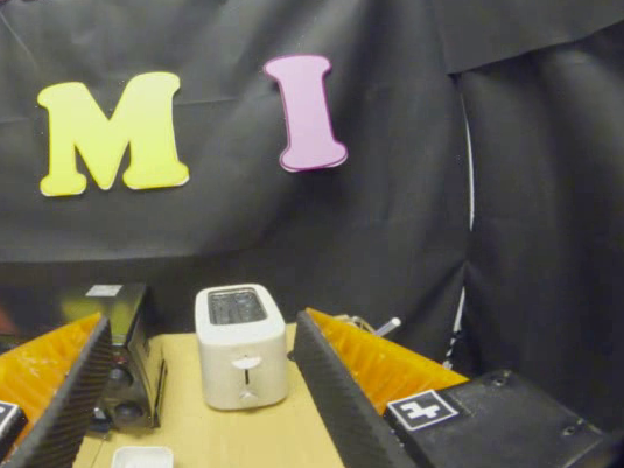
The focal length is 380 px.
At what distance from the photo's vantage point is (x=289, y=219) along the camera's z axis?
889mm

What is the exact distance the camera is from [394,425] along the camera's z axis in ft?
0.263

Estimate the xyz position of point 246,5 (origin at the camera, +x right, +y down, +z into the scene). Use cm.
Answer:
(-12.4, -64.8, 77.9)

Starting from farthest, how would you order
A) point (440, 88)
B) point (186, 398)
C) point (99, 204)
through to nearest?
1. point (440, 88)
2. point (99, 204)
3. point (186, 398)

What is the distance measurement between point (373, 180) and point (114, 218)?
636 mm

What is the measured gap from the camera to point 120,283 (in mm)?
794

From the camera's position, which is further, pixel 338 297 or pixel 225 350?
pixel 338 297

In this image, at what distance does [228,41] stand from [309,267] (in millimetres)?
661

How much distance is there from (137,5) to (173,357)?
0.950 metres

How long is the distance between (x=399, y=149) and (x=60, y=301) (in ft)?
2.766

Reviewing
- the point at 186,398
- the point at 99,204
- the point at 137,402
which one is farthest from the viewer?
the point at 99,204

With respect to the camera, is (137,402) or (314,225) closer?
(137,402)

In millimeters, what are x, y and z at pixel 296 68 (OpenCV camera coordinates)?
(-16, -444, 827)

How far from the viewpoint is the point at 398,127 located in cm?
92.5

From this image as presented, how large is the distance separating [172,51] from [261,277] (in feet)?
2.166

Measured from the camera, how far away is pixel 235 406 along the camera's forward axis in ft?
1.636

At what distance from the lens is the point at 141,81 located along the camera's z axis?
74.0cm

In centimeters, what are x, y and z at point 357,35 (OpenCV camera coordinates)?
(15.3, -55.1, 83.8)

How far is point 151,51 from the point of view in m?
0.741

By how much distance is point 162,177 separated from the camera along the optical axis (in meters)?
0.792

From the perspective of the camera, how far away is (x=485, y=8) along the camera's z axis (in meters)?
0.708

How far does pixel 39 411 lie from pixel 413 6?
1.171 m

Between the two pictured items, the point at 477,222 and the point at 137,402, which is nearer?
the point at 137,402
